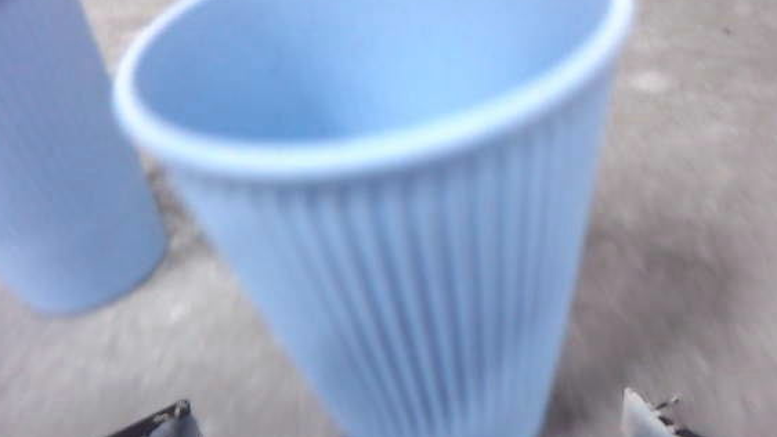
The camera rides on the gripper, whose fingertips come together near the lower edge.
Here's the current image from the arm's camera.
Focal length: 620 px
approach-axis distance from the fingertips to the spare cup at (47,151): 0.068 m
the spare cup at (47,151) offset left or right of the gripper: left: 0.106 m
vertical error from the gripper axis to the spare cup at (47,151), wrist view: up: 0.047 m
